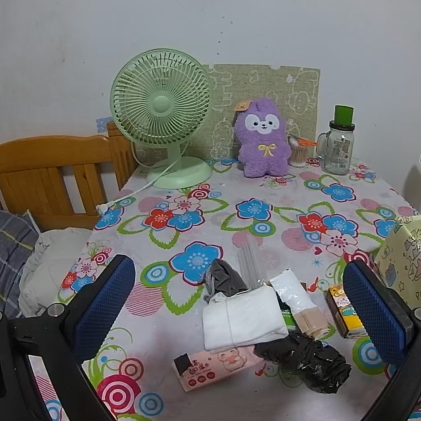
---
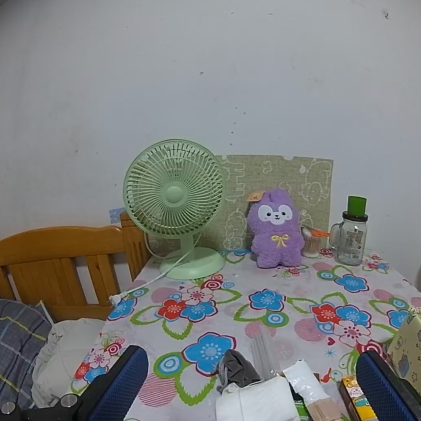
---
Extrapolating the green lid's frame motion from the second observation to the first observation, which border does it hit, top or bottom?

Top

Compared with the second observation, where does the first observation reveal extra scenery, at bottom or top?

Bottom

